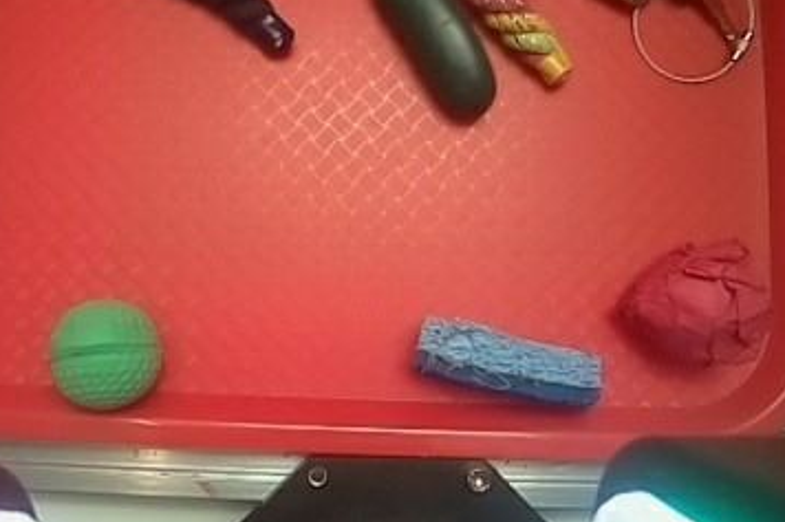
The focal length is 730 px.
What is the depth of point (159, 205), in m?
0.283
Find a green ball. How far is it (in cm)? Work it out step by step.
Position in the image: (109, 351)
Endpoints: (51, 355), (162, 355)
Size in the image = 162 - 51 = 111 px
Real size ~ 3.8 cm
Distance = focal length * real size / size in the image = 730 * 3.8 / 111 = 25.0 cm
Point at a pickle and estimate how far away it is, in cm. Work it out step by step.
Position in the image: (433, 36)
Endpoints: (405, 53), (465, 16)
Size in the image = sqrt((465 - 405)**2 + (53 - 16)**2) = 70 px
Real size ~ 2.6 cm
Distance = focal length * real size / size in the image = 730 * 2.6 / 70 = 27.1 cm
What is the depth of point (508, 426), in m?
0.263
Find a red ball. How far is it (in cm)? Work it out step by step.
Position in the image: (697, 302)
Endpoints: (618, 309), (767, 300)
Size in the image = sqrt((767 - 618)**2 + (309 - 300)**2) = 149 px
Real size ~ 5.3 cm
Distance = focal length * real size / size in the image = 730 * 5.3 / 149 = 26.0 cm
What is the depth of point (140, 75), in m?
0.288
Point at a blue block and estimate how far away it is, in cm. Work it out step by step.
Position in the image: (508, 360)
Endpoints: (418, 343), (603, 384)
Size in the image = sqrt((603 - 418)**2 + (384 - 343)**2) = 189 px
Real size ~ 6.6 cm
Distance = focal length * real size / size in the image = 730 * 6.6 / 189 = 25.5 cm
